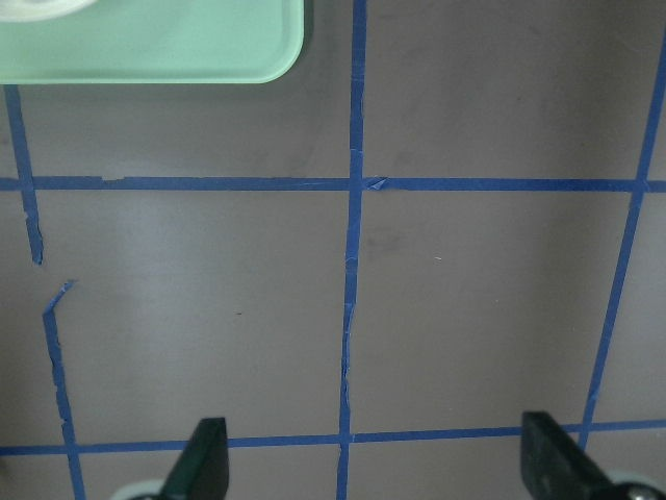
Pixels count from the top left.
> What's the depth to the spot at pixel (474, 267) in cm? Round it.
About 40 centimetres
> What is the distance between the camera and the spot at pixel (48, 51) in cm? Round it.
About 32 centimetres
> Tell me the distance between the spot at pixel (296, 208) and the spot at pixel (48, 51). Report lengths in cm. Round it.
About 20 centimetres
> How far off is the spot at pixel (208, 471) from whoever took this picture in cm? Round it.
About 12 centimetres
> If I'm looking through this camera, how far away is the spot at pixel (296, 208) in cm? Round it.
About 37 centimetres
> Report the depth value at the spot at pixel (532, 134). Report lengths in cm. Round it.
About 37 centimetres
